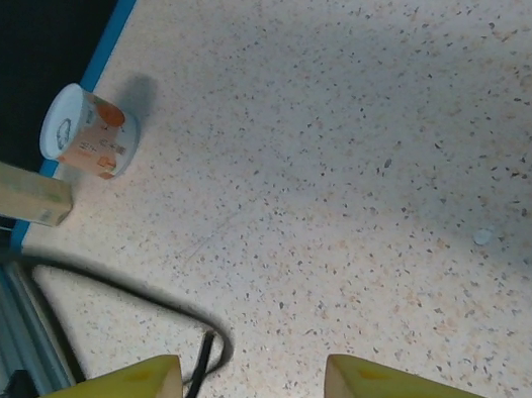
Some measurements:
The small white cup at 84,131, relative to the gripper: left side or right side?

left

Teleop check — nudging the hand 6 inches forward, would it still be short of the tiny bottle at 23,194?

yes

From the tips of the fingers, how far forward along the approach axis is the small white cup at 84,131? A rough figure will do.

about 11 inches

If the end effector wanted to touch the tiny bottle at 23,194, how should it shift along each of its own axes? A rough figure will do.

9 inches to the left, then 3 inches down, then 12 inches forward

